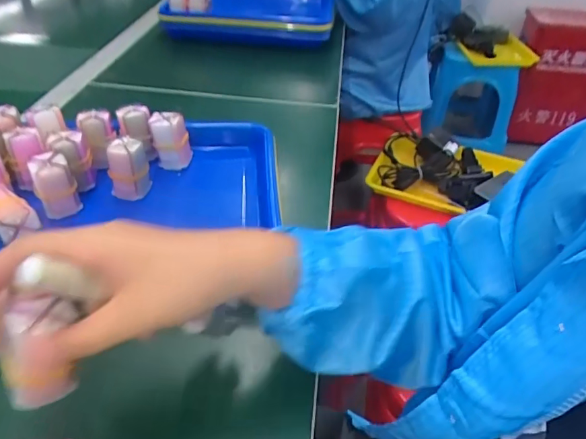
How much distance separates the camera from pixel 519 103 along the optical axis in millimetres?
1900

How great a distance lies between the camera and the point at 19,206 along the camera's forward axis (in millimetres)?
404

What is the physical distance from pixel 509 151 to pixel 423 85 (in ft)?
2.905

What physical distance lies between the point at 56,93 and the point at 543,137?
2045 millimetres

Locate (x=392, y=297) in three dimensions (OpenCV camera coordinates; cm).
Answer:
(6.6, 5.2, 30.1)

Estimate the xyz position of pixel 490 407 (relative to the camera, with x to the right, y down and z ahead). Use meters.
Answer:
(0.102, 0.097, 0.234)

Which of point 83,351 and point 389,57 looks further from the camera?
point 389,57

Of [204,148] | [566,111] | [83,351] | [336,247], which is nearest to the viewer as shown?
[83,351]

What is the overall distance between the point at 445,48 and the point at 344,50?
0.825 meters

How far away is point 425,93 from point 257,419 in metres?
1.213

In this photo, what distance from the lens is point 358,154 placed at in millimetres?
1443

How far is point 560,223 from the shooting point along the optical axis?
0.241 m

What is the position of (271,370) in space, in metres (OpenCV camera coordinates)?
(-0.018, 0.125, 0.377)

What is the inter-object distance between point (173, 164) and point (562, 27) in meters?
1.861

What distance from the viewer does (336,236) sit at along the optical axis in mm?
303

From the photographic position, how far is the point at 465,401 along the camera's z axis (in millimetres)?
250

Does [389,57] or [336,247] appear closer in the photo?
[336,247]

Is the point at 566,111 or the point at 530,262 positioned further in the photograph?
the point at 566,111

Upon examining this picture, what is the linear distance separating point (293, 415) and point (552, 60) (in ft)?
6.317

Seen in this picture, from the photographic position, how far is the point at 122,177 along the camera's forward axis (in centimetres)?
44.1

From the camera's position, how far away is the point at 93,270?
0.242 m

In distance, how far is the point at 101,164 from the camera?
0.483 metres

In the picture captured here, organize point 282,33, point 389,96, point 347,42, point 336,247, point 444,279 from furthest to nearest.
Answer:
point 389,96 → point 347,42 → point 282,33 → point 444,279 → point 336,247
